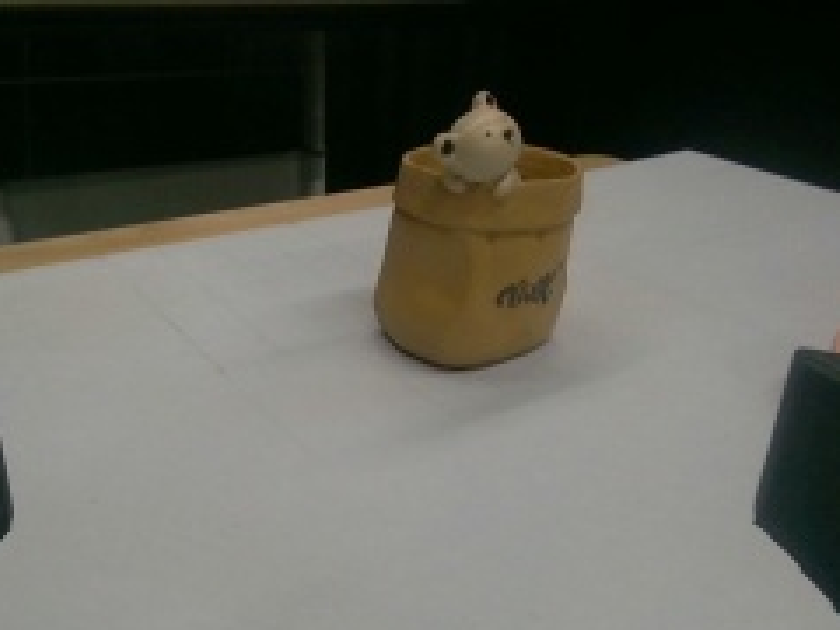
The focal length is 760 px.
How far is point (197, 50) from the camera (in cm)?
167.0
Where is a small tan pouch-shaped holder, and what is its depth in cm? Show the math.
Location: (474, 281)
Edges: (458, 365), (488, 185)
Size in pixels = √((488 - 458)² + (365 - 185)²) = 182 px
Physical size ≈ 7.3 cm
Depth = focal length × physical size / size in pixels = 760 × 7.3 / 182 = 30.5 cm
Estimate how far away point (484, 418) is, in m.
0.293
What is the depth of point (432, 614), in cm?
20.7
